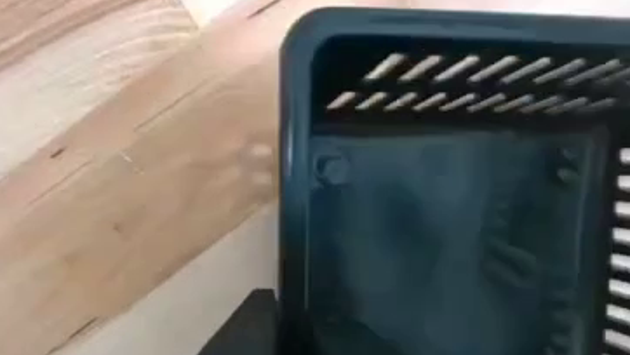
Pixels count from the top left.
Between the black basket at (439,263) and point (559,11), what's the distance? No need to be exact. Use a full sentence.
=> From the black basket at (439,263) to point (559,11) it is 9cm.
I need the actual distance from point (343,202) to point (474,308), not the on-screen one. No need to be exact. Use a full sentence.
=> The estimated distance from point (474,308) to point (343,202) is 5cm.
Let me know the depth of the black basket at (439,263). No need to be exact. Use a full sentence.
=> Judging by eye, the black basket at (439,263) is 16cm from the camera.
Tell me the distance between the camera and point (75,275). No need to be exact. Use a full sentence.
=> The distance from the camera to point (75,275) is 15cm.
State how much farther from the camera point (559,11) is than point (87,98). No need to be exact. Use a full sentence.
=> The depth offset of point (559,11) relative to point (87,98) is 4cm.
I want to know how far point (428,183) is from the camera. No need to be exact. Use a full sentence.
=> From where the picture was taken, point (428,183) is about 16cm away.
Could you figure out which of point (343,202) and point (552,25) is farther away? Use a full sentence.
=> As for point (343,202) and point (552,25), the farther away is point (343,202).
